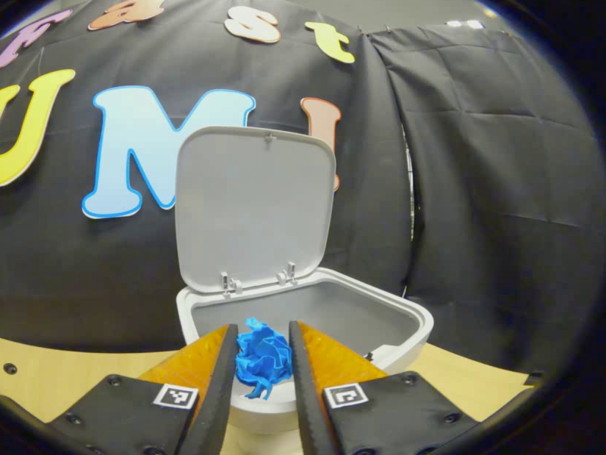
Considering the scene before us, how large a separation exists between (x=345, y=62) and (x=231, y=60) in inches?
23.85

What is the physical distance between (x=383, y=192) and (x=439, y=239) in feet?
1.036

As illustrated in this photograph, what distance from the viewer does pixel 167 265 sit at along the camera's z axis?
44.6 centimetres

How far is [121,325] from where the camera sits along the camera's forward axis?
386mm

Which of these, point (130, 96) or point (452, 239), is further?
point (452, 239)

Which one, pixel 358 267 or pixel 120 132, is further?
pixel 358 267

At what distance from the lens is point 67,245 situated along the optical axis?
300 mm

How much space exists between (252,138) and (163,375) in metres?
0.287

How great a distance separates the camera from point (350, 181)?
2.643 ft

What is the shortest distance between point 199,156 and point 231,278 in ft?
0.573

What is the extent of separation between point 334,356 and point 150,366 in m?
0.518

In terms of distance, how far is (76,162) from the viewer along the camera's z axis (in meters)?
0.294

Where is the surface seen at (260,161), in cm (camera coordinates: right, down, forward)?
(-5.2, -9.6, 28.6)

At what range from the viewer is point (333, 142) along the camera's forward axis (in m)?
0.760

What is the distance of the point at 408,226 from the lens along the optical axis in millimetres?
932

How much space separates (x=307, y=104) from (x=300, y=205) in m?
0.541

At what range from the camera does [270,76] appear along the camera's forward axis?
599 millimetres

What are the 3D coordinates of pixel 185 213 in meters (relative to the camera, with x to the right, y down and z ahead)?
(-0.131, -0.018, 0.240)

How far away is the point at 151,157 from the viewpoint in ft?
1.325

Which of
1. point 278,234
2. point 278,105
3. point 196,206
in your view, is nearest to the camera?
point 196,206

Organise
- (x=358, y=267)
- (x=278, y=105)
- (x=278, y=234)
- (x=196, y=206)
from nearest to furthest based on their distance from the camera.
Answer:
1. (x=196, y=206)
2. (x=278, y=234)
3. (x=278, y=105)
4. (x=358, y=267)

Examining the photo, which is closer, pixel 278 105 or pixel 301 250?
pixel 301 250

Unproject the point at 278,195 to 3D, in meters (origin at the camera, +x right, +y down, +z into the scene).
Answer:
(-0.032, -0.049, 0.312)
